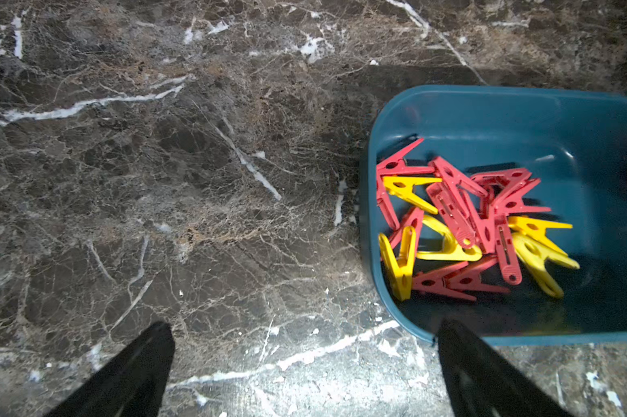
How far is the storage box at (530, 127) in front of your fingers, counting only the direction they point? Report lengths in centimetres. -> approximately 18.5 cm
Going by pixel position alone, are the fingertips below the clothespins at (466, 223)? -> yes
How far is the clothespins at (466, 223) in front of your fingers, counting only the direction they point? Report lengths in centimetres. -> approximately 13.2 cm
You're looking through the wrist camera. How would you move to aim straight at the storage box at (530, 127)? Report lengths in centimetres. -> right 21.4 cm and up 1.2 cm
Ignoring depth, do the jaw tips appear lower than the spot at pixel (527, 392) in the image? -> no
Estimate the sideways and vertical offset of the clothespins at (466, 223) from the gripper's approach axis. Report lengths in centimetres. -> right 14.3 cm and down 5.2 cm
